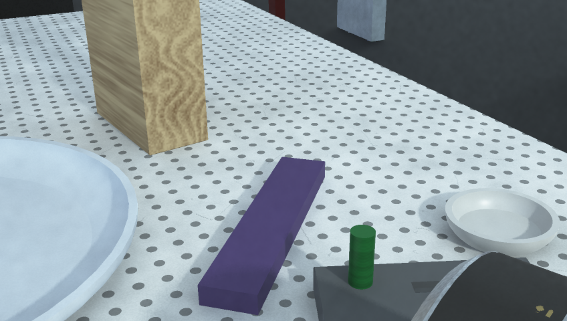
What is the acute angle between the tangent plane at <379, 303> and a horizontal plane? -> 0 deg.
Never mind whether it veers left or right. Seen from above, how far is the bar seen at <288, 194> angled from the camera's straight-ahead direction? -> 16 deg.
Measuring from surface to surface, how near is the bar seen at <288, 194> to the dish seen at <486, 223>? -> 0.072 m.
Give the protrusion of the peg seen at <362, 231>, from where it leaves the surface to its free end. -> 0.025 m.
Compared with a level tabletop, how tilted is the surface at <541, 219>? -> 61 deg.
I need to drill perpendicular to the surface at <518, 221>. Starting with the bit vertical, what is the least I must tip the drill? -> 0 deg.
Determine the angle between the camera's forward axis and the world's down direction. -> 65 deg.
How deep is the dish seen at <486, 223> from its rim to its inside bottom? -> 0.009 m.
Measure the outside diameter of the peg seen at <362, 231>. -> 0.011 m.
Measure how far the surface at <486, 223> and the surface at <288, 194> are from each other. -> 0.105 m.
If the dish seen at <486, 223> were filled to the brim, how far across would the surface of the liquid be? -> 0.049 m.
